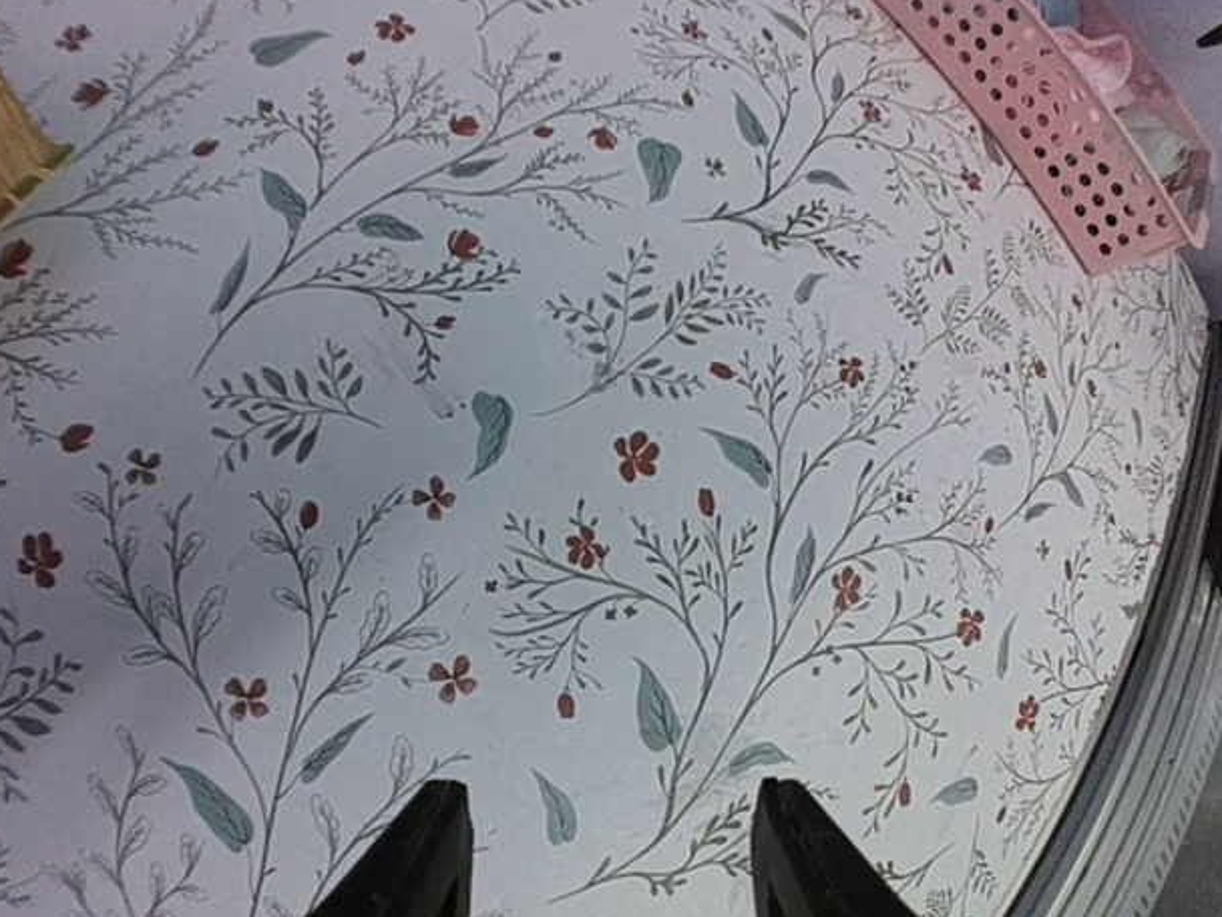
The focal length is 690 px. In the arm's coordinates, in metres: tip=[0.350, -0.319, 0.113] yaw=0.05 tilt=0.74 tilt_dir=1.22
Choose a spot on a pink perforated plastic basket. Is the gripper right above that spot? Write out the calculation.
Pink perforated plastic basket: at (989, 41)
Spot straight below the gripper: (492, 716)
Offset right in the image ~ 0.262 m
Offset up in the image ~ 0.345 m
Image right, in the arm's axes = (cos(yaw), sin(yaw)) = (cos(0.05), sin(0.05)) = (0.999, 0.050)
Image up, in the arm's axes = (-sin(yaw), cos(yaw)) = (-0.050, 0.999)
Move = offset right * image right + offset up * image up = 0.262 * (0.999, 0.050) + 0.345 * (-0.050, 0.999) = (0.244, 0.358) m
New position = tip + move = (0.350, -0.319) + (0.244, 0.358) = (0.594, 0.039) m
Distance to move = sqrt(0.244**2 + 0.358**2) = 0.433 m
Lined up (within 0.02 m)? 0.433 >= 0.02, so no
